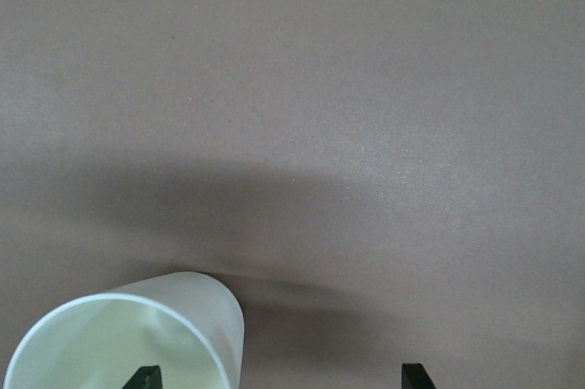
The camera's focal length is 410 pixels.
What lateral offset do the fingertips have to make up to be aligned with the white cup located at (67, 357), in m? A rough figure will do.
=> Left 0.08 metres
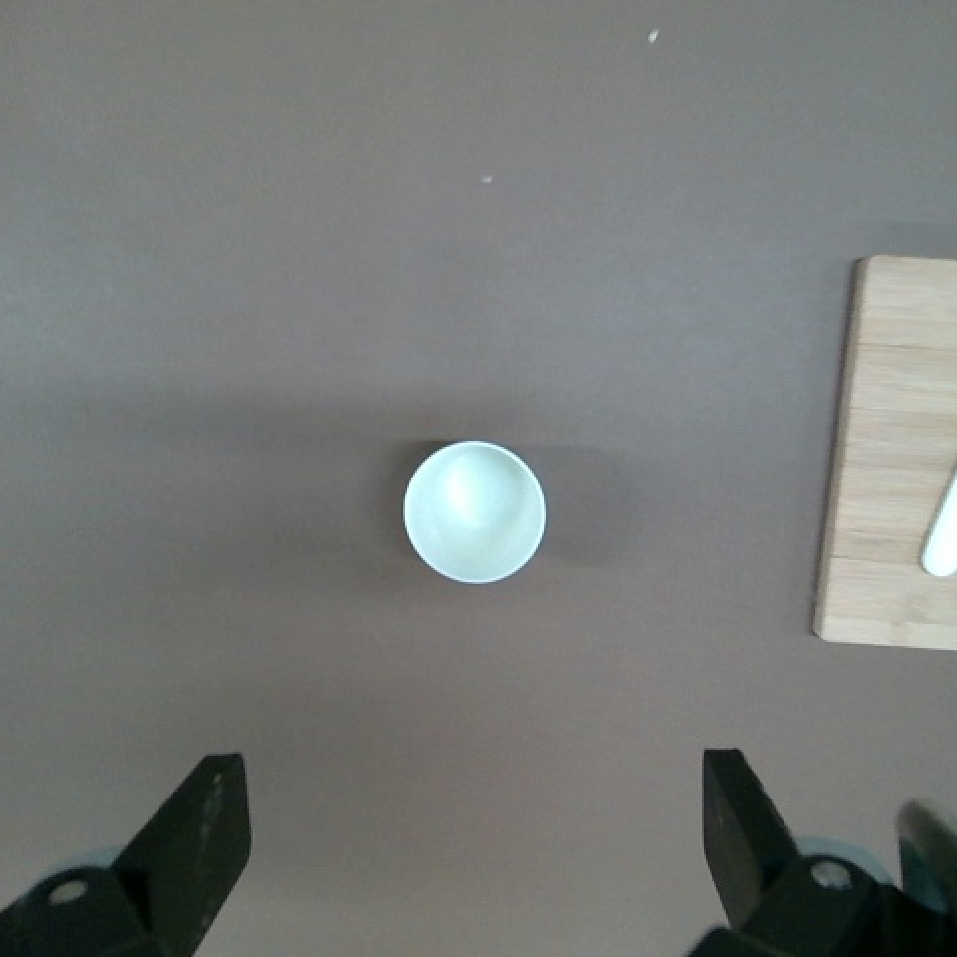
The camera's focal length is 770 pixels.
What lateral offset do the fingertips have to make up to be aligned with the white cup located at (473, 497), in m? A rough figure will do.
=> Left 0.02 metres
